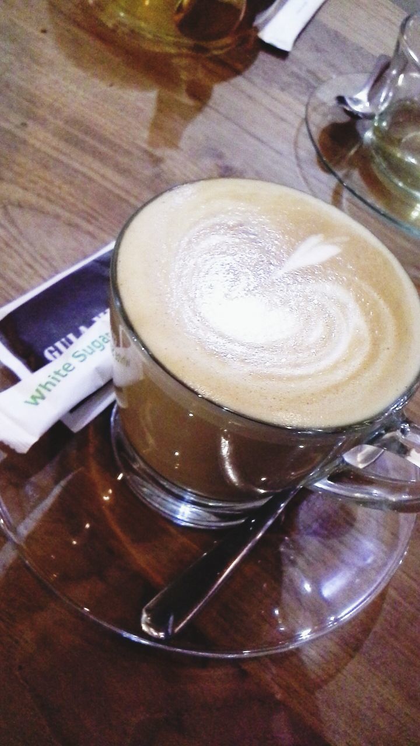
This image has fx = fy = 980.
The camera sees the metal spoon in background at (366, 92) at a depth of 50 cm.
